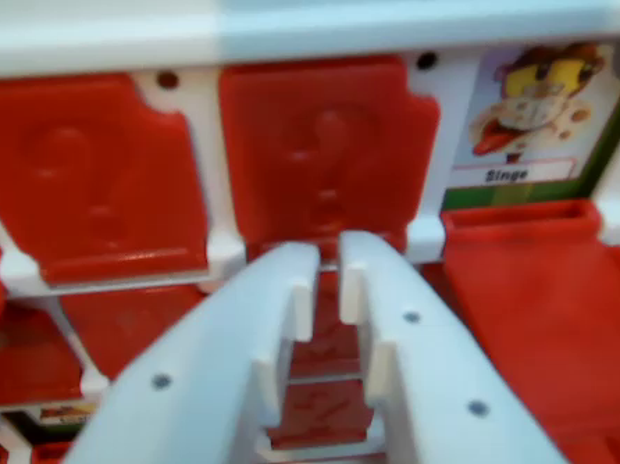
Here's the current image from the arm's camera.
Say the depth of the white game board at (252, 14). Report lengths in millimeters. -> 49
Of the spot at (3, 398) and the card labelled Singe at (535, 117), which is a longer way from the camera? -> spot at (3, 398)
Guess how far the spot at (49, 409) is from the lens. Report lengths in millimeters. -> 125
